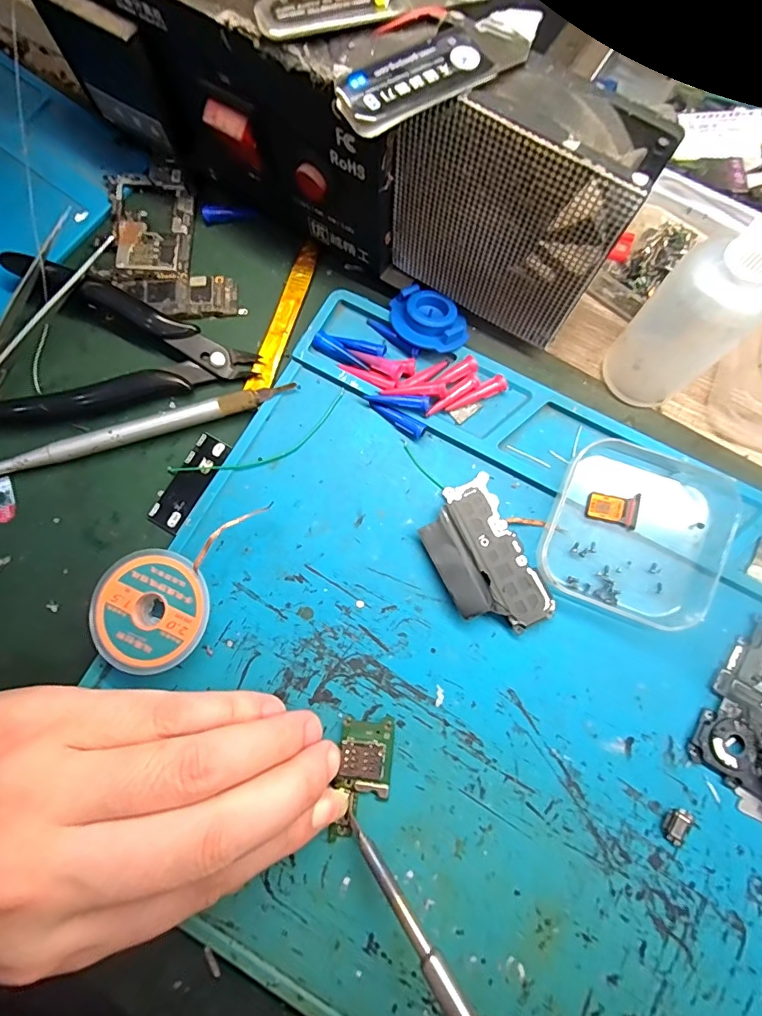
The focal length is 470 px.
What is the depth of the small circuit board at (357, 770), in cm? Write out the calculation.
Endpoints: (356, 719), (345, 836)
Real span: about 4.4 cm
Span in the image = sqrt((356 - 345)^2 + (836 - 719)^2) = 118 px
Depth = focal length * real span / span in the image = 470 * 4.4 / 118 = 17.5 cm
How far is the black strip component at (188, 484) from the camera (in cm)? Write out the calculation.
Endpoints: (218, 439), (158, 527)
Real span: about 4.6 cm
Span in the image = sqrt((218 - 158)^2 + (527 - 439)^2) = 107 px
Depth = focal length * real span / span in the image = 470 * 4.6 / 107 = 20.2 cm
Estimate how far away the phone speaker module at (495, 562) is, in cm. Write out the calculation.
Endpoints: (444, 489), (519, 632)
Real span: about 6.5 cm
Span in the image = sqrt((519 - 444)^2 + (632 - 489)^2) = 161 px
Depth = focal length * real span / span in the image = 470 * 6.5 / 161 = 19.0 cm
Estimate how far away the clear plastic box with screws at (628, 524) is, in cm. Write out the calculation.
Endpoints: (555, 504), (724, 565)
Real span: about 7.2 cm
Span in the image = sqrt((724 - 555)^2 + (565 - 504)^2) = 180 px
Depth = focal length * real span / span in the image = 470 * 7.2 / 180 = 18.8 cm
